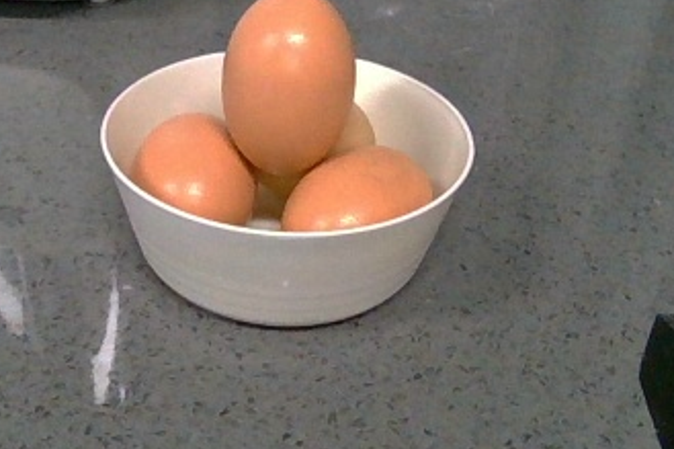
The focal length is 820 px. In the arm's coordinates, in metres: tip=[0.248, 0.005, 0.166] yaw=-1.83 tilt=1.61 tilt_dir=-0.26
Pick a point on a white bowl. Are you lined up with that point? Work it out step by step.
White bowl: at (244, 273)
Spot straight below the gripper: below the image
Gap right in the image ≈ -0.007 m
Gap up in the image ≈ 0.110 m
Image right, in the arm's axes = (cos(yaw), sin(yaw)) = (cos(-1.83), sin(-1.83)) = (-0.256, -0.967)
Image up, in the arm's axes = (-sin(yaw), cos(yaw)) = (0.967, -0.256)
Move = gap right * image right + gap up * image up = -0.007 * (-0.256, -0.967) + 0.110 * (0.967, -0.256) = (0.108, -0.021) m
Goal = tip + move = (0.248, 0.005) + (0.108, -0.021) = (0.356, -0.016) m
Distance to move = sqrt(0.108^2 + (-0.021)^2) = 0.110 m
Lined up (within 0.02 m)? 0.110 >= 0.02, so no
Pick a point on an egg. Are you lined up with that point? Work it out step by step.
Egg: at (291, 60)
Spot straight below the gripper: below the image
Gap right in the image ≈ 0.008 m
Gap up in the image ≈ 0.152 m
Image right, in the arm's axes = (cos(yaw), sin(yaw)) = (cos(-1.83), sin(-1.83)) = (-0.256, -0.967)
Image up, in the arm's axes = (-sin(yaw), cos(yaw)) = (0.967, -0.256)
Move = gap right * image right + gap up * image up = 0.008 * (-0.256, -0.967) + 0.152 * (0.967, -0.256) = (0.145, -0.047) m
Goal = tip + move = (0.248, 0.005) + (0.145, -0.047) = (0.393, -0.042) m
Distance to move = sqrt(0.145^2 + (-0.047)^2) = 0.152 m
Lined up (within 0.02 m)? 0.152 >= 0.02, so no
